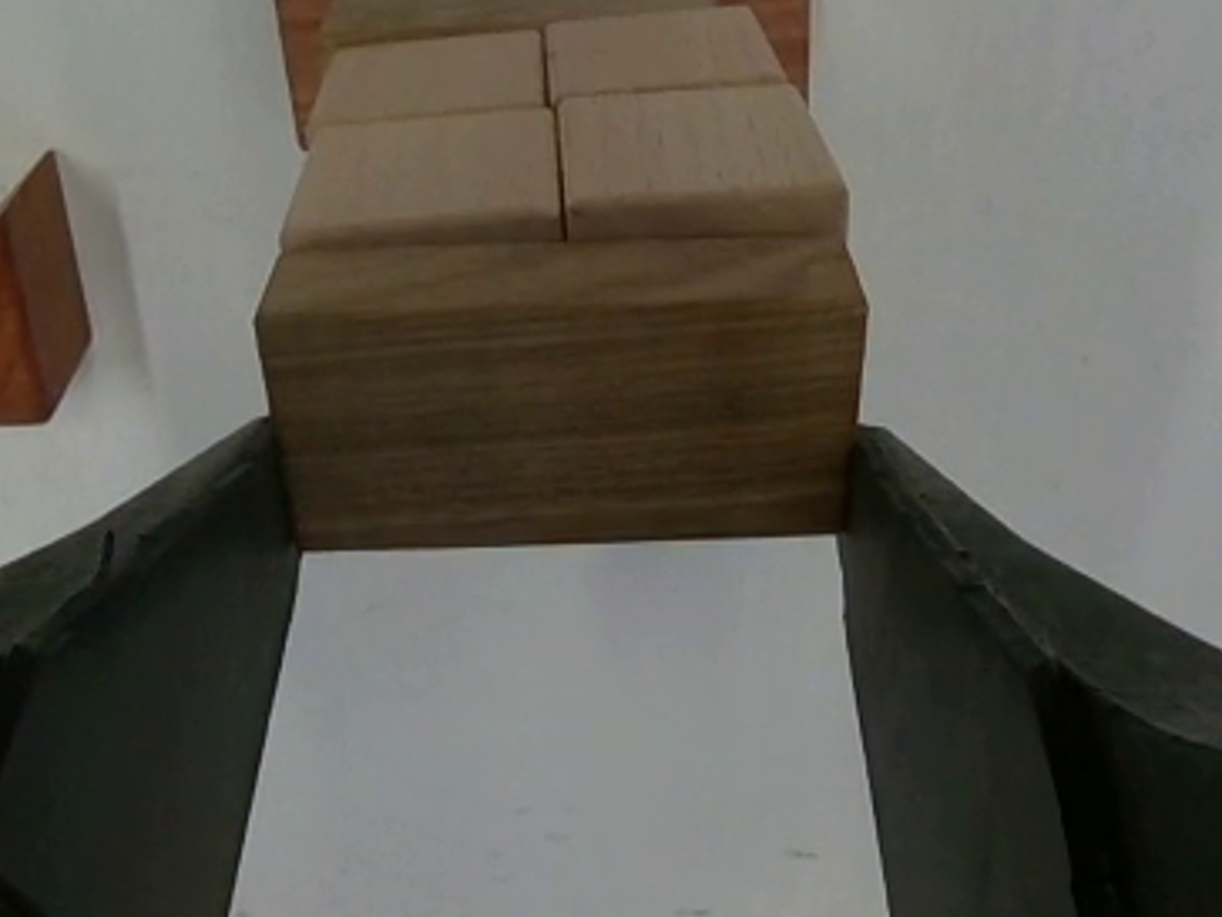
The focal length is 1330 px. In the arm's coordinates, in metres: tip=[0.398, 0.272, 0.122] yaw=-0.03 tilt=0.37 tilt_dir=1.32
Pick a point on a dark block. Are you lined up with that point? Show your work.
Dark block: pixel (558, 387)
Going straight down, the gripper lands at: (570, 448)
Gap right in the image ≈ -0.001 m
Gap up in the image ≈ 0.016 m
Image right, in the arm's axes = (cos(yaw), sin(yaw)) = (cos(-0.03), sin(-0.03)) = (1.000, -0.030)
Image up, in the arm's axes = (-sin(yaw), cos(yaw)) = (0.030, 1.000)
Move = gap right × image right + gap up × image up = -0.001 × (1.000, -0.030) + 0.016 × (0.030, 1.000) = (-0.001, 0.016) m
Target = tip + move = (0.398, 0.272) + (-0.001, 0.016) = (0.397, 0.288) m
Distance to move = √((-0.001)² + 0.016²) = 0.016 m
Lined up (within 0.02 m)? 0.016 < 0.02, so yes
